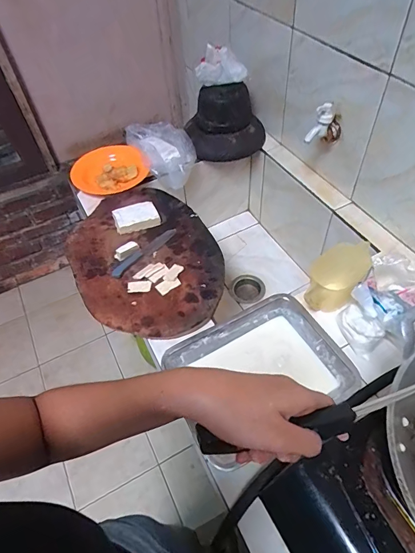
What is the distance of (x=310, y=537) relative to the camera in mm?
439

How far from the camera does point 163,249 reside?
806mm

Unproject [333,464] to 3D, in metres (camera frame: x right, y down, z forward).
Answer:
(0.154, 0.230, 0.450)

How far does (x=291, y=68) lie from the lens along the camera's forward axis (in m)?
0.924

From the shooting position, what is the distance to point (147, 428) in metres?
0.308

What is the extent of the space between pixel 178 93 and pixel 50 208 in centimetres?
70.4

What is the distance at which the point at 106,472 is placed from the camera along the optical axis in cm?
127.0

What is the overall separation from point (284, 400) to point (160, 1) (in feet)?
5.621

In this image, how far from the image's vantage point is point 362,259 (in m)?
0.711

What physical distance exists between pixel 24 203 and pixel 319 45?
1186 mm

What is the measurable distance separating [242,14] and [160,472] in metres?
1.439

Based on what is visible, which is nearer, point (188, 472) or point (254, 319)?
point (254, 319)

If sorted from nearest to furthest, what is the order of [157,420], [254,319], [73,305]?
[157,420], [254,319], [73,305]

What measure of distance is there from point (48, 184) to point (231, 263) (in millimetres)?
836

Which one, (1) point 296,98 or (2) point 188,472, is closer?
(1) point 296,98

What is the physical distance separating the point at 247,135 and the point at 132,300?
585mm

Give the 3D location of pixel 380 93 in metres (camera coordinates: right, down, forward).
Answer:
(0.337, -0.354, 0.714)

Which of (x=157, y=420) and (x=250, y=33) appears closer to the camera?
(x=157, y=420)

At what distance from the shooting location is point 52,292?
67.04 inches

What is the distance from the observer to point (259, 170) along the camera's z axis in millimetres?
1140

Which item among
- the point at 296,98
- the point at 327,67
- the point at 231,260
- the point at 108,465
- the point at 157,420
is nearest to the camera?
the point at 157,420

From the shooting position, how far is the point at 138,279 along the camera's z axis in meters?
0.751

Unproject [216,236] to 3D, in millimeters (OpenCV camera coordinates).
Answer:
(34, -142, 1316)
